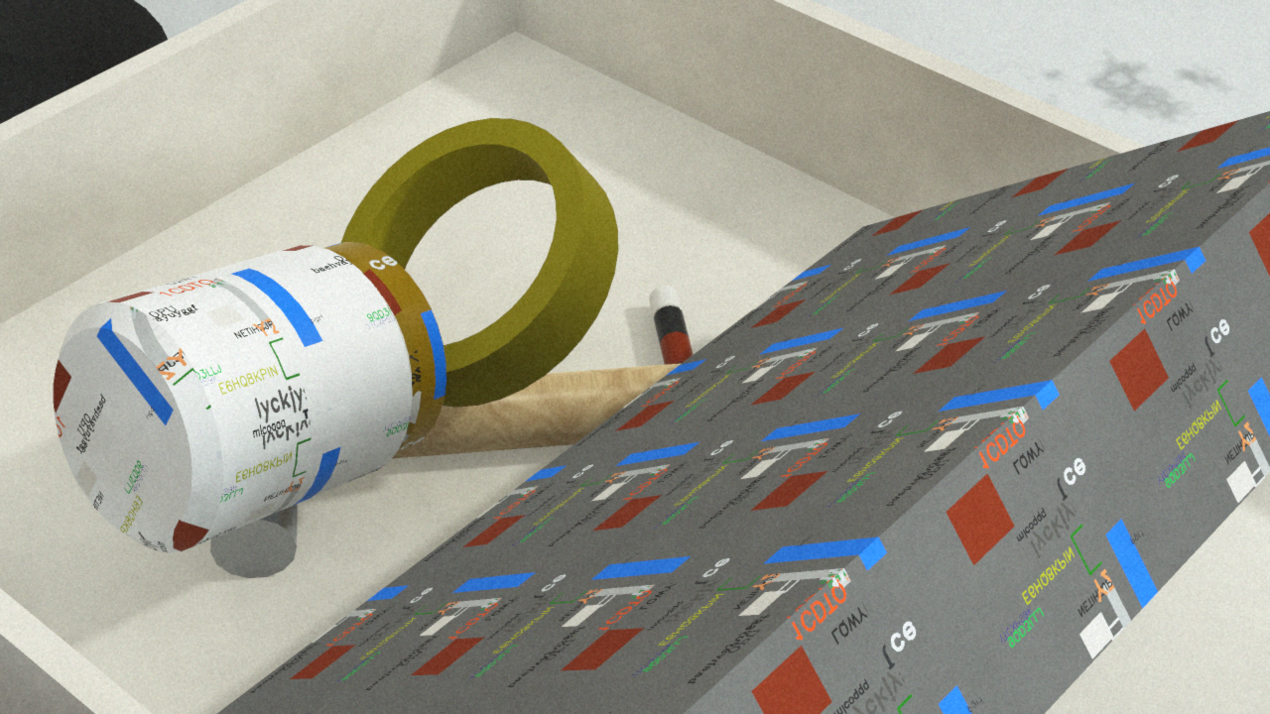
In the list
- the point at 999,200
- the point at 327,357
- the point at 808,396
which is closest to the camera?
the point at 808,396

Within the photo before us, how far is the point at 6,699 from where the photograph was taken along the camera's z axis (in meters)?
0.567

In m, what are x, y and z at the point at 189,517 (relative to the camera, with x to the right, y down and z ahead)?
(-0.126, 0.045, 0.576)

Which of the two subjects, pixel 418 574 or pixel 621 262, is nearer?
pixel 418 574

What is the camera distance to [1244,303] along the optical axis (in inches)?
19.70

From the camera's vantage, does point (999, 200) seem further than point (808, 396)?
Yes

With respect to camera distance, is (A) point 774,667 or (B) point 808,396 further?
(B) point 808,396

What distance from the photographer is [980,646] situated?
43.1cm

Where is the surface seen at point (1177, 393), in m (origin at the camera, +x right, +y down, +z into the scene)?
(0.128, 0.009, 0.481)

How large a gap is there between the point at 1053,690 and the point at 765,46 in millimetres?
412

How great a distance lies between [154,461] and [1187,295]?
286mm

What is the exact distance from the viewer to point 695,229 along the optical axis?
0.795 meters

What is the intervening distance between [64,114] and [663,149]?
9.47 inches

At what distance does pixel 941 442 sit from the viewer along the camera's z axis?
45.4 cm

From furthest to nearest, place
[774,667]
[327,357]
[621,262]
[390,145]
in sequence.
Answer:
[390,145], [621,262], [327,357], [774,667]

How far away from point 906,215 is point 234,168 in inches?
10.87

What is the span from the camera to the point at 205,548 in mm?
664

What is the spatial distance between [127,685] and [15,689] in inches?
2.59

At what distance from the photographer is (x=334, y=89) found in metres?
0.832

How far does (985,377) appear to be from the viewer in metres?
0.482

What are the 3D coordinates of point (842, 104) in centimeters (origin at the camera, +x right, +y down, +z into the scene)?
(8.1, -9.8, 79.0)

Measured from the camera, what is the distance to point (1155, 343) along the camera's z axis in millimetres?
478

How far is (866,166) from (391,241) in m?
0.203
